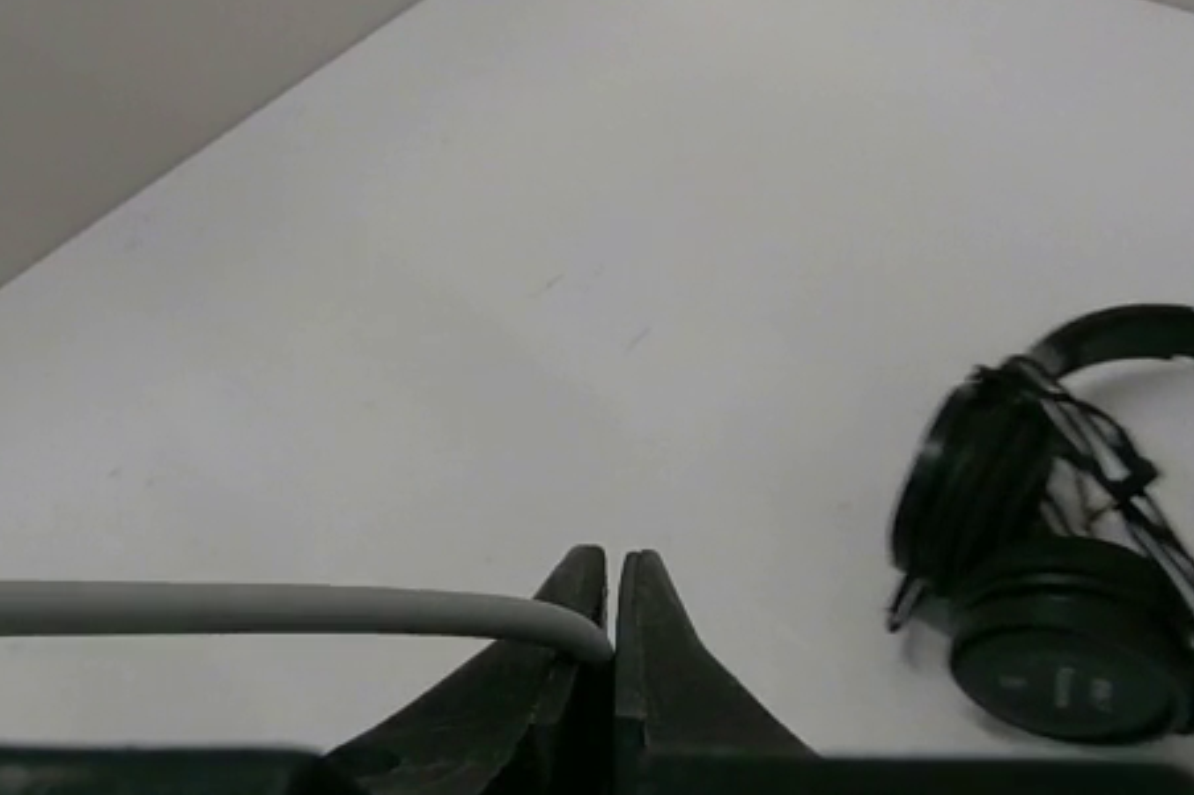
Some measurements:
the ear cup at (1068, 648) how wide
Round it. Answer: Approximately 6 centimeters.
